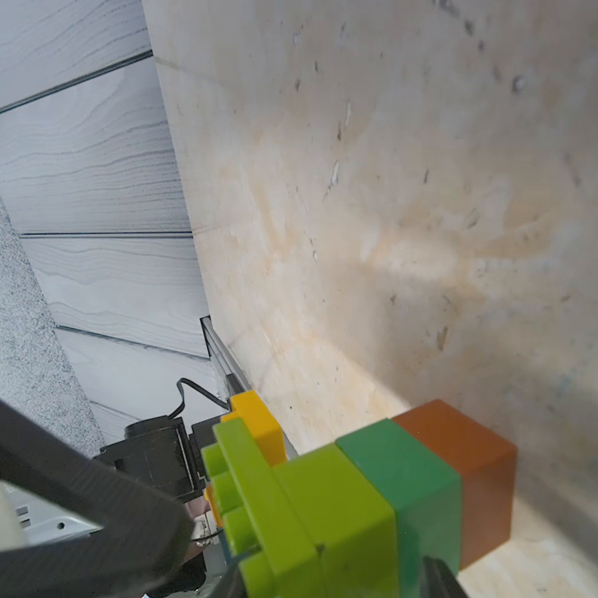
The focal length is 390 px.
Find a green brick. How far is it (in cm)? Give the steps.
Position in the image: (346, 515)
Edges: (319, 552), (394, 525)
Apparent size = √((394 - 319)² + (552 - 525)²) = 80 px
Real size ≈ 1.6 cm
Depth = focal length · real size / apparent size = 390 · 1.6 / 80 = 7.8 cm
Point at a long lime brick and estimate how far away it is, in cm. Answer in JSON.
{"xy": [281, 573], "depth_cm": 6.9}
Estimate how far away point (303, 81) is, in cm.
14.7
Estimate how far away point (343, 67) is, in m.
0.12
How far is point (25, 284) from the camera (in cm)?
56.4
